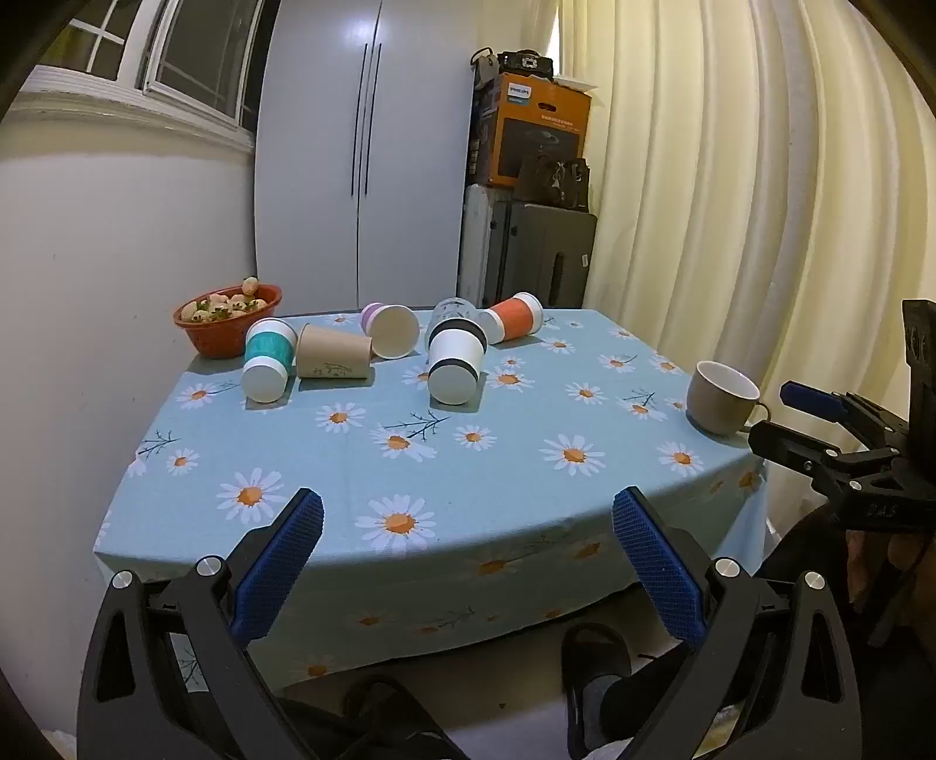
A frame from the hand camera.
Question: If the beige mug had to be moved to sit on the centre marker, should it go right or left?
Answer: left

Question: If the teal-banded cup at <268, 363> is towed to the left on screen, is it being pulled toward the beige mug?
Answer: no

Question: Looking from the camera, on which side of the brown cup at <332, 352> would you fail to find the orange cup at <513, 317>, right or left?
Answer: left

